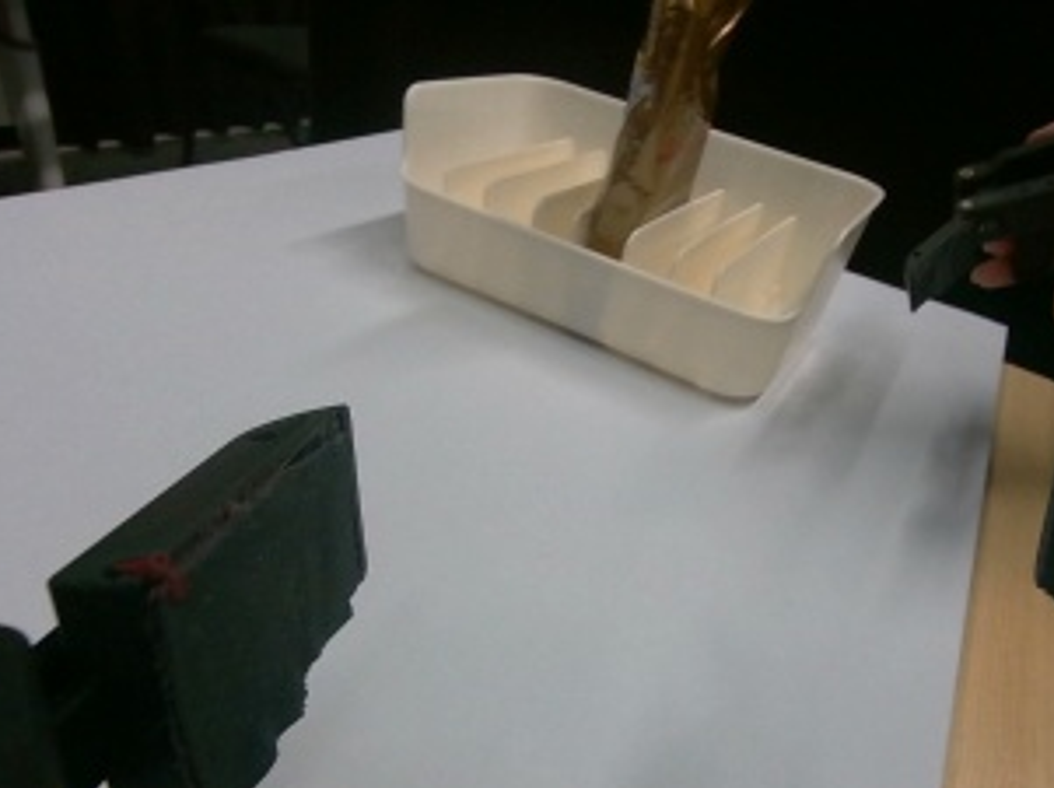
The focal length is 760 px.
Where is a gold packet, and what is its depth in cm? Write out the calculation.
Location: (674, 82)
Endpoints: (629, 113), (706, 137)
Size in pixels = sqrt((706 - 629)**2 + (137 - 113)**2) = 81 px
Real size ~ 4.0 cm
Depth = focal length * real size / size in pixels = 760 * 4.0 / 81 = 37.5 cm
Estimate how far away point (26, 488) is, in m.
0.235
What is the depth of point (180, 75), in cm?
205.0
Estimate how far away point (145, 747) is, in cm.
6.3
